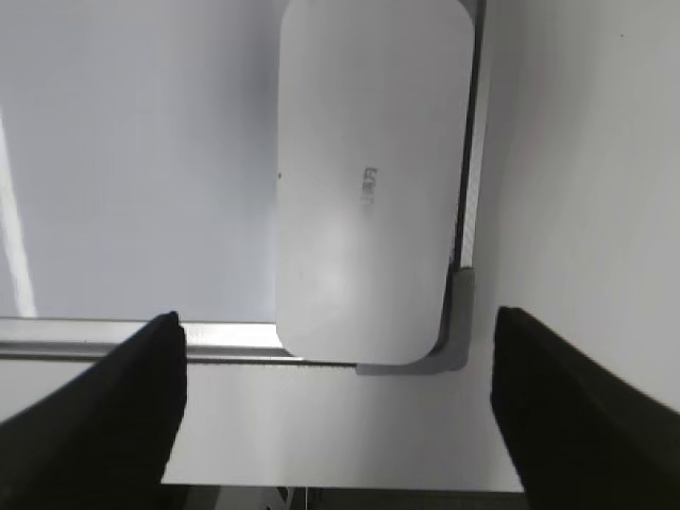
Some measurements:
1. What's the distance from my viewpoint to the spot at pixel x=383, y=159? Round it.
About 0.18 meters from the camera.
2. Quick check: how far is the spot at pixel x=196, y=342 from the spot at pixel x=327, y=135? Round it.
Straight line: 0.12 meters.
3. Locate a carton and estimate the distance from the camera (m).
I can't spot any carton.
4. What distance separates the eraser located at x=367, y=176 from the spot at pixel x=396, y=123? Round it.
The distance is about 0.02 meters.
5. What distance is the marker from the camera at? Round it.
I don't see the marker anywhere in the frame.
